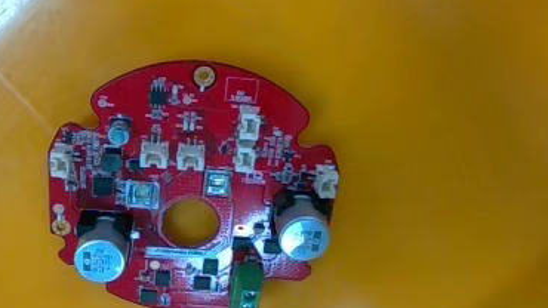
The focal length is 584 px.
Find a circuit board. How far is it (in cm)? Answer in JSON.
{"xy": [191, 187], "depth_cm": 18.4}
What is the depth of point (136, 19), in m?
0.179
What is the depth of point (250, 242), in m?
0.193
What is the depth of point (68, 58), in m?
0.182
